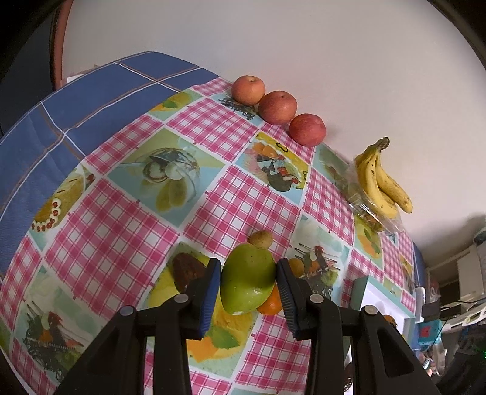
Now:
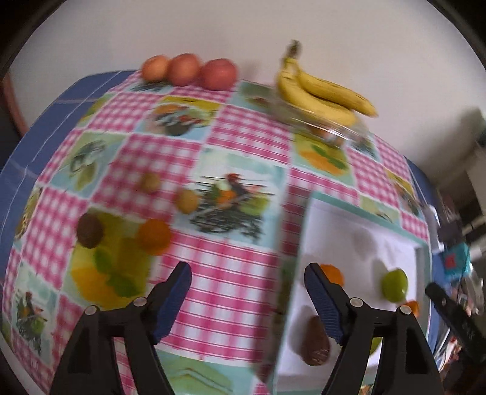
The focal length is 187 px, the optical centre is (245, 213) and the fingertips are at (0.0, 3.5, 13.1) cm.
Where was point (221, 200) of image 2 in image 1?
[311, 269]
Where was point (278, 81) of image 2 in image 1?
[363, 169]
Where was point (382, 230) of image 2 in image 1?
[391, 304]
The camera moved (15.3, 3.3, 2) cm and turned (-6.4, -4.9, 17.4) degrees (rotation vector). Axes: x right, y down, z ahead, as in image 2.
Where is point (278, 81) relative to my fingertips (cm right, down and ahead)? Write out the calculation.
Match in image 1: (363, 169)
Lens distortion: too large to triangulate
Estimated depth ≈ 23.5 cm
Right of the camera ≈ 5.1 cm
Down from the camera ≈ -20.6 cm
Offset = (right, down, depth) - fingertips = (5.1, -20.6, 23.5) - (0.0, 3.5, 13.1) = (5.1, -24.1, 10.4) cm
Is that point where the fingertips would close? no
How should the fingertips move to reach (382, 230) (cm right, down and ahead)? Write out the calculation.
Match in image 1: (391, 304)
Lens distortion: too large to triangulate
Estimated depth ≈ 23.3 cm
Right of the camera ≈ 21.3 cm
Down from the camera ≈ 2.6 cm
Offset = (right, down, depth) - fingertips = (21.3, 2.6, 23.3) - (0.0, 3.5, 13.1) = (21.3, -0.9, 10.2) cm
Is that point where the fingertips would close? no
